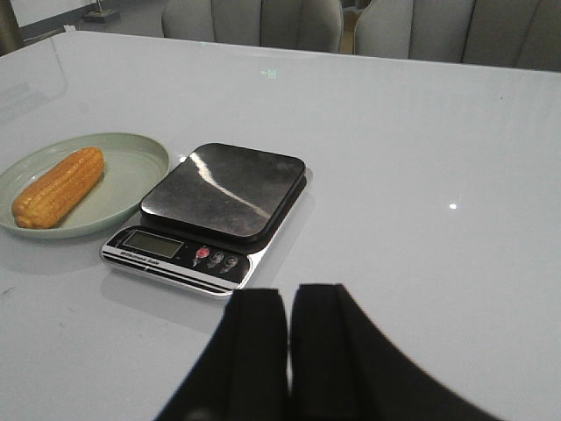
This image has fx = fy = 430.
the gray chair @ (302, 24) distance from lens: 116.7 cm
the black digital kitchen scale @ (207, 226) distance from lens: 40.0 cm
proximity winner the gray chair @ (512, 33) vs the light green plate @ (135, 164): The light green plate
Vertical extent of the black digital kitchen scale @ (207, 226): 4.2 cm
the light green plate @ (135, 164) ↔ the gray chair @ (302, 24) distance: 78.9 cm
